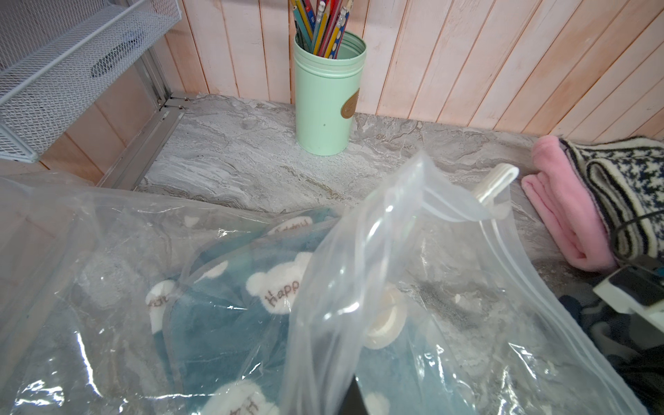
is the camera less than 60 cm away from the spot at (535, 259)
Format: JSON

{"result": true}

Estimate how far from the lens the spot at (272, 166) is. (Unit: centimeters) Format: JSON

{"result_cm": 39.3}

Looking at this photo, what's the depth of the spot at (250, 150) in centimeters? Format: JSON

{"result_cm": 41.0}

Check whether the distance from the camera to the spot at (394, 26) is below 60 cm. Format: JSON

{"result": true}

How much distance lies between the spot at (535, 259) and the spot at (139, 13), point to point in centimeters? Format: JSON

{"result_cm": 65.6}

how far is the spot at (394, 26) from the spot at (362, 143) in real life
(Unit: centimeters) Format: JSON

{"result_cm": 18.9}

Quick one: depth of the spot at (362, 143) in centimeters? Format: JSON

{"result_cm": 44.3}

